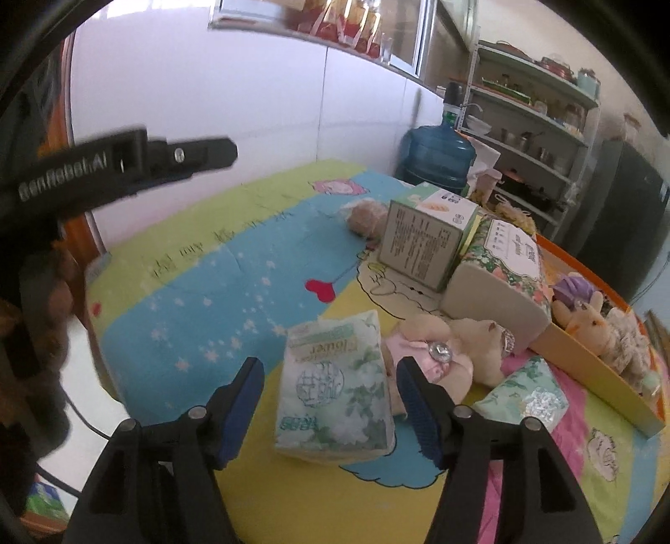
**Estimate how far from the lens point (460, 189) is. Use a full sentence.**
The distance from the camera to point (460, 189) is 86.9 cm.

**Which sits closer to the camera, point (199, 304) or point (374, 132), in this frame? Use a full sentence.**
Comparing how far point (199, 304) and point (374, 132) are from the camera, the nearer is point (199, 304).

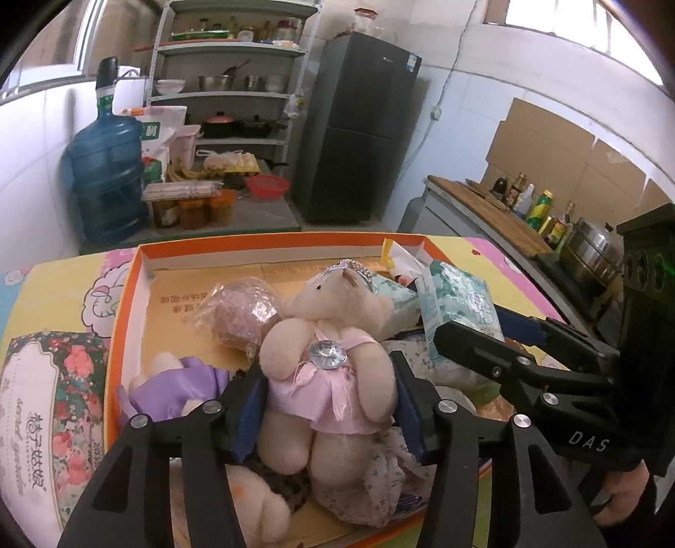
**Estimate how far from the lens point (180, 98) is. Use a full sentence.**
The distance from the camera to point (180, 98) is 115.9 cm.

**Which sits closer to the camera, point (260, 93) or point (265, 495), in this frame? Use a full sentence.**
Comparing how far point (260, 93) and point (265, 495) are from the camera, the nearer is point (265, 495).

